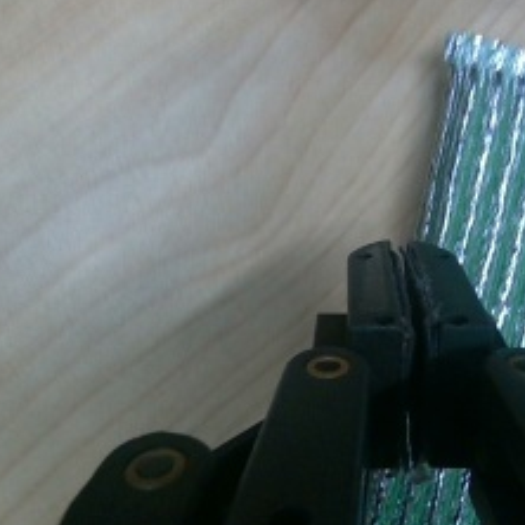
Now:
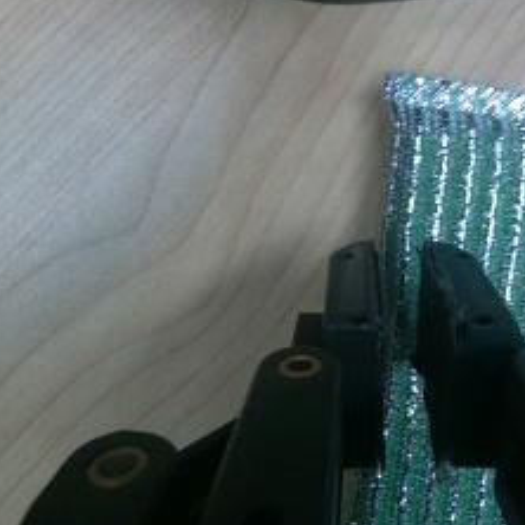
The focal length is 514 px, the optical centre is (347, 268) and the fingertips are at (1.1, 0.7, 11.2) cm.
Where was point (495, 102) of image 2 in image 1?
out of view
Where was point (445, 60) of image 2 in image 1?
[511, 24]
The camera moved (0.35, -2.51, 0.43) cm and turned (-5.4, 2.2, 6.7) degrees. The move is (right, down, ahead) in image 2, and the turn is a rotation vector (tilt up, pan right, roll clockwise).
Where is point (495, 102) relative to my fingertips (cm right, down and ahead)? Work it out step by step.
Same point in image 1: out of view, so can't triangulate
Estimated depth ≈ 10.7 cm
Right of the camera = (x − centre x) × depth / focal length = (495 − 347) × 10.7 / 514 = 3.1 cm
Down from the camera = (y − centre y) × depth / focal length = (102 − 268) × 10.7 / 514 = -3.5 cm
From the fingertips = (right, down, depth) − fingertips = (3.1, -3.5, 10.7) − (1.1, 0.7, 11.2) = (2.0, -4.2, -0.5) cm
Between the fingers? no
